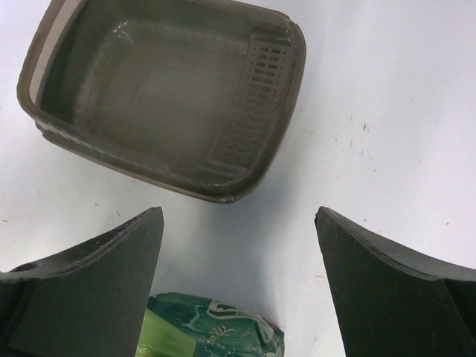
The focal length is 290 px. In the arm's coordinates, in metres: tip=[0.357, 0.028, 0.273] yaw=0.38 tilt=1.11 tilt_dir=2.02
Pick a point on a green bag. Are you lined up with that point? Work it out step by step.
Green bag: pixel (184, 325)
Where the gripper would land if it went straight down: (267, 232)
Gap right in the image ~ -0.078 m
Gap up in the image ~ -0.094 m
Image right, in the arm's axes = (cos(yaw), sin(yaw)) = (cos(0.38), sin(0.38)) = (0.929, 0.371)
Image up, in the arm's axes = (-sin(yaw), cos(yaw)) = (-0.371, 0.929)
Move = gap right * image right + gap up * image up = -0.078 * (0.929, 0.371) + (-0.094) * (-0.371, 0.929) = (-0.038, -0.116) m
Goal = tip + move = (0.357, 0.028) + (-0.038, -0.116) = (0.319, -0.088) m
Distance to move = sqrt((-0.038)**2 + (-0.116)**2) = 0.122 m
Lined up (within 0.02 m)? 0.122 >= 0.02, so no
